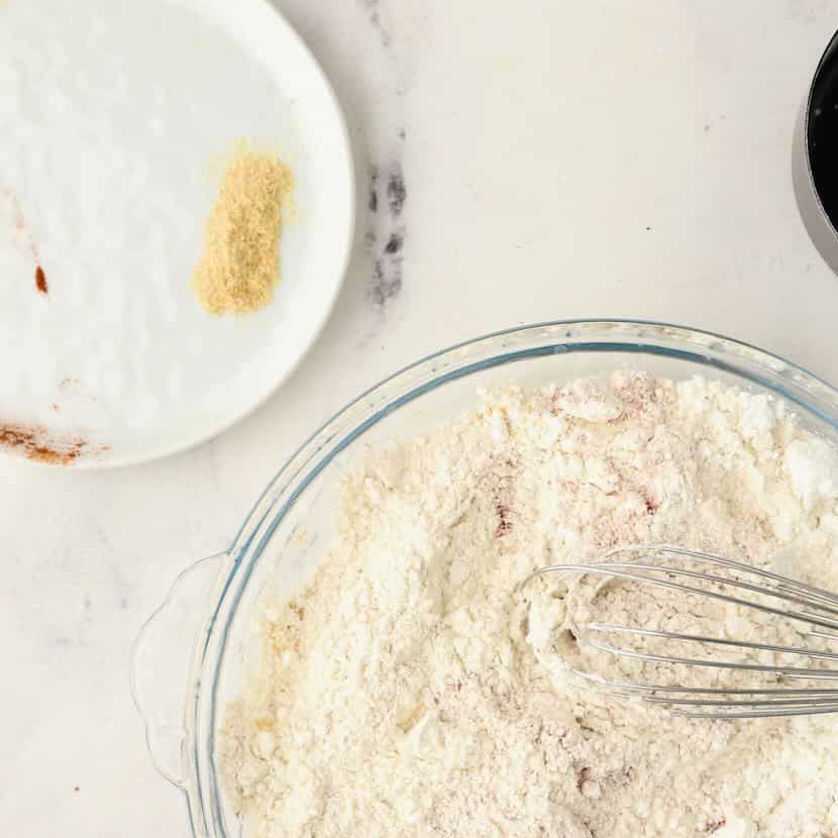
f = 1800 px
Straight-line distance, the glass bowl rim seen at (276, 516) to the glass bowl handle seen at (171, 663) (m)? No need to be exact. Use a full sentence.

The distance separating the glass bowl rim seen at (276, 516) and the glass bowl handle seen at (171, 663) is roughly 0.05 m.

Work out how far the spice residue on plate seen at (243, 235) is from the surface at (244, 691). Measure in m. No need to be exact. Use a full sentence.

The real-world distance between the spice residue on plate seen at (243, 235) and the surface at (244, 691) is approximately 0.13 m.

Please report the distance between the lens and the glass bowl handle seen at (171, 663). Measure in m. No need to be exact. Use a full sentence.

Along the camera's viewing axis, the glass bowl handle seen at (171, 663) is 0.53 m out.

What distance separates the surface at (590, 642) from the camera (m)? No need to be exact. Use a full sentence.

The surface at (590, 642) is at a depth of 0.48 m.

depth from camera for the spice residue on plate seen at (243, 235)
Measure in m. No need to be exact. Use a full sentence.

The z-distance from the camera to the spice residue on plate seen at (243, 235) is 0.53 m.

